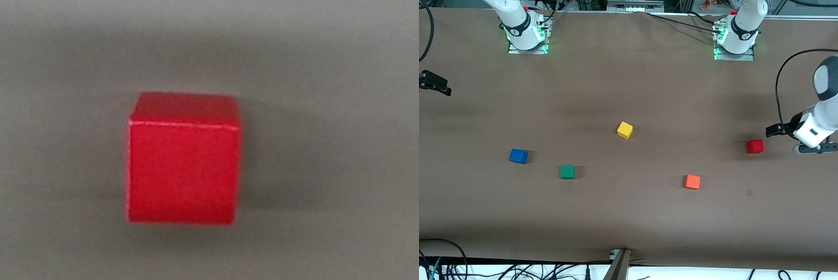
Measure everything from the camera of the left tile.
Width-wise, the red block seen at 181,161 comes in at 0.050 meters.
